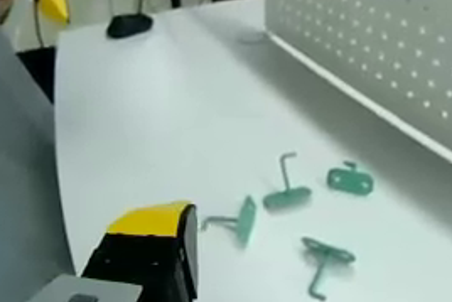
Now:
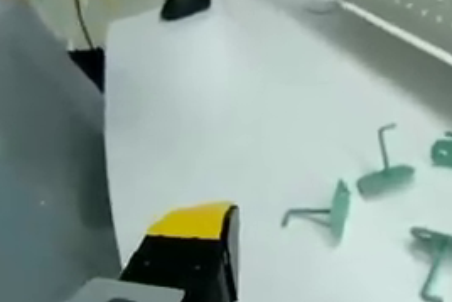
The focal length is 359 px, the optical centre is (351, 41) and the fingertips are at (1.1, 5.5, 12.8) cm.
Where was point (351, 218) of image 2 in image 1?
[256, 227]
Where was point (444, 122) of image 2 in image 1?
[344, 152]
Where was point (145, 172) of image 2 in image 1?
[92, 181]
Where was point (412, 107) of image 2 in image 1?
[317, 137]
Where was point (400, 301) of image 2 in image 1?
[292, 295]
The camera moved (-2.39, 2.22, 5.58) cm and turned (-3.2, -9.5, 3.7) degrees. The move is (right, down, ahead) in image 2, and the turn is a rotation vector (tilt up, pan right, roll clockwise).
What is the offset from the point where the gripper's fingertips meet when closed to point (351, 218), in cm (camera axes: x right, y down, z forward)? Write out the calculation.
Match in image 1: (256, 227)
Lens distortion: too large to triangulate
Depth by eye ≈ 22.6 cm
Right of the camera ≈ 0.0 cm
Down from the camera ≈ 12.2 cm
From the fingertips = (right, down, depth) - fingertips = (0.0, 12.2, 22.6) - (1.1, 5.5, 12.8) = (-1.1, 6.7, 9.8) cm
Would the fingertips close on that exact spot? no
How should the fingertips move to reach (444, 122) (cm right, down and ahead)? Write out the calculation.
Match in image 1: (344, 152)
Lens distortion: too large to triangulate
Depth by eye ≈ 31.6 cm
Right of the camera ≈ 8.5 cm
Down from the camera ≈ 7.4 cm
From the fingertips = (right, down, depth) - fingertips = (8.5, 7.4, 31.6) - (1.1, 5.5, 12.8) = (7.4, 1.9, 18.8) cm
Would the fingertips close on that exact spot? no
